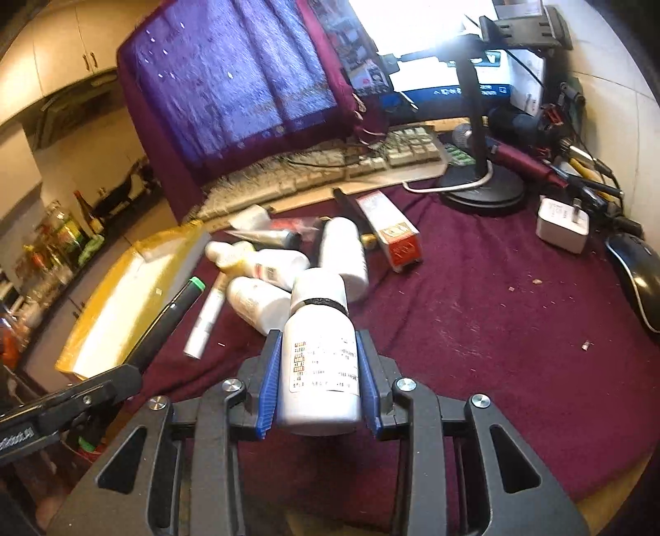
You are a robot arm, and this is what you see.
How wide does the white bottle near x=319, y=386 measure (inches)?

1.2

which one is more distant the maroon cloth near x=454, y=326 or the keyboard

keyboard

